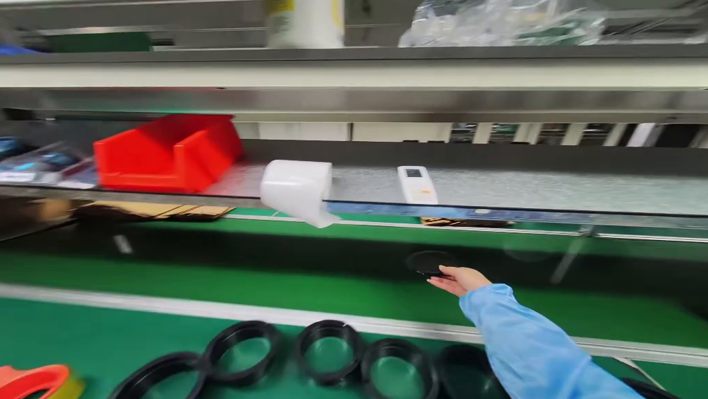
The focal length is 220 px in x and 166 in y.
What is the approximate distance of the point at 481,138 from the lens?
2400 millimetres

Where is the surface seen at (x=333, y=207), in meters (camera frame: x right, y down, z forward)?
(-0.034, 0.017, 0.362)

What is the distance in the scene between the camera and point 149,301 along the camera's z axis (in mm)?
511

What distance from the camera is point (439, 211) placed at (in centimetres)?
36.4

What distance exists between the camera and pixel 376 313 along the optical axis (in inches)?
23.19

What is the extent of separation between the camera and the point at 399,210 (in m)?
0.364

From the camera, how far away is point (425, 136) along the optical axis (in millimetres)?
2460

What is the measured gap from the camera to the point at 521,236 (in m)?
0.937

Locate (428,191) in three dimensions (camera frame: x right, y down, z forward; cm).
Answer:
(12.7, -1.7, 38.2)

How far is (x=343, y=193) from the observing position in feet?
1.353

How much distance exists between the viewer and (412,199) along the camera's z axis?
37.1 cm

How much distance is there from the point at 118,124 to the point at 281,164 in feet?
2.230

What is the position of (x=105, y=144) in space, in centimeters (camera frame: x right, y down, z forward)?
(-44.2, -13.1, 38.2)
